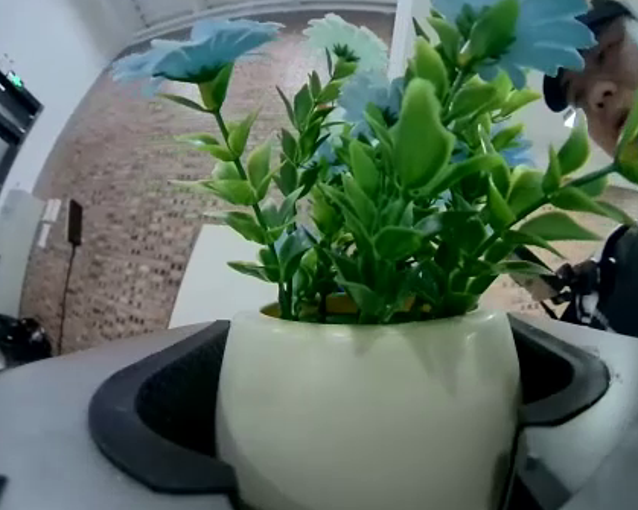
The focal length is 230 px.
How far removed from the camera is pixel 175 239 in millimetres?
1826

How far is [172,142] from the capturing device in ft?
6.807

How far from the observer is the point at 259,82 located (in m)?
2.125

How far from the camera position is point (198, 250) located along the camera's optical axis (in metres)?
1.710

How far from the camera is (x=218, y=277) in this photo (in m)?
1.619

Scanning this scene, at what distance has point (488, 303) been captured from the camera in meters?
1.394

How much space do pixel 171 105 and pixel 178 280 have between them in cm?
207.1

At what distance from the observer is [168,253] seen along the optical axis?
1809 mm

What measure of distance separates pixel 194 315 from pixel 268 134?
5.236 ft

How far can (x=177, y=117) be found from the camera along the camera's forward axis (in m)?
2.155

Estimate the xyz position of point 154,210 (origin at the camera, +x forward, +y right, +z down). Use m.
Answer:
(1.915, -1.496, -0.336)

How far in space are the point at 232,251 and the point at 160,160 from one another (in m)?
1.364

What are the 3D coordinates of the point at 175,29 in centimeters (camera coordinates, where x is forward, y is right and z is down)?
(279.3, -291.2, -388.5)

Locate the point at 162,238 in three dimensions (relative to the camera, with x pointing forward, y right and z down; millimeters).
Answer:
(1847, -1332, -95)

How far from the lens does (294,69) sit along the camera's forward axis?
212.3 cm
